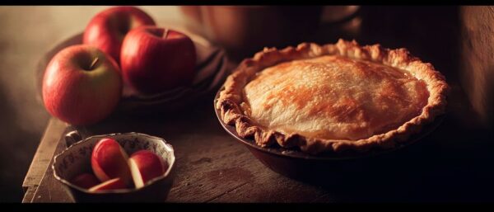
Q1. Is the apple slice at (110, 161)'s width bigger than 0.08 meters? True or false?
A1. false

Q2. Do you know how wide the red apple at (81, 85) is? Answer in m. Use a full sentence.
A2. The red apple at (81, 85) measures 0.087 meters across.

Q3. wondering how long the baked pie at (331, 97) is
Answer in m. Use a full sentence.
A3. The length of the baked pie at (331, 97) is about 0.226 meters.

